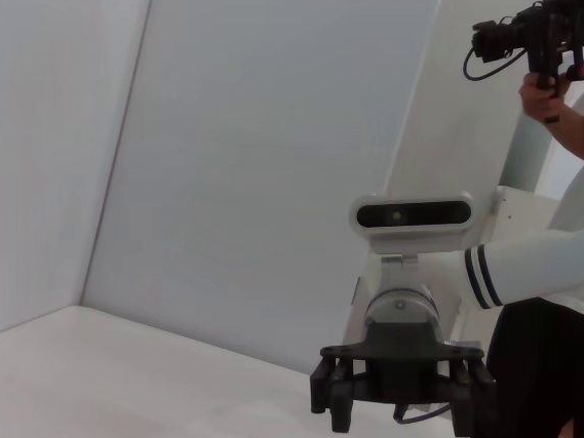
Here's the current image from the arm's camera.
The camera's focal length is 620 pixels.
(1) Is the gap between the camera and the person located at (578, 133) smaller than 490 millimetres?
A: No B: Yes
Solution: A
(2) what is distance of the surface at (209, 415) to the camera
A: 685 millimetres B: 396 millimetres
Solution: A
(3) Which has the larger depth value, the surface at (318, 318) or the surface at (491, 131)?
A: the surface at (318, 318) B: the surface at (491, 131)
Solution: B
